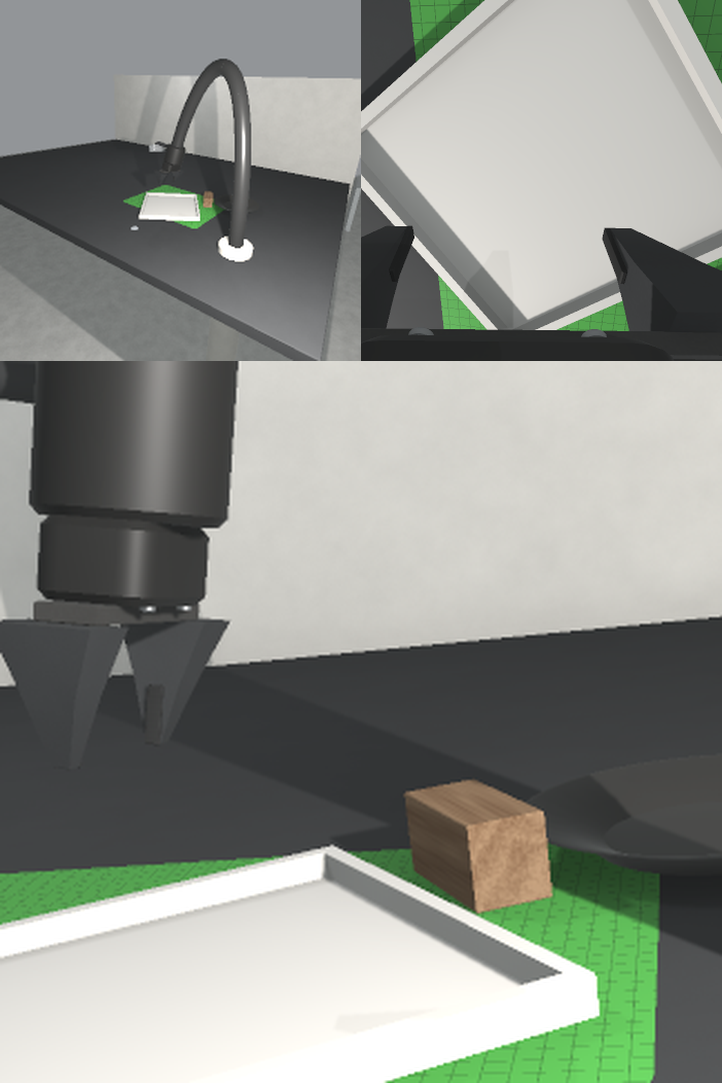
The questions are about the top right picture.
the tray located at 560,152 distance from viewpoint (centimetres): 19
the point at 589,156 range from camera (centimetres): 19
the point at 373,193 camera range (centimetres): 19
viewer distance to the point at 379,36 (centimetres): 17
camera depth of the point at 444,250 (centimetres): 22
the point at 522,257 minus the point at 639,29 depth (centimetres): 5
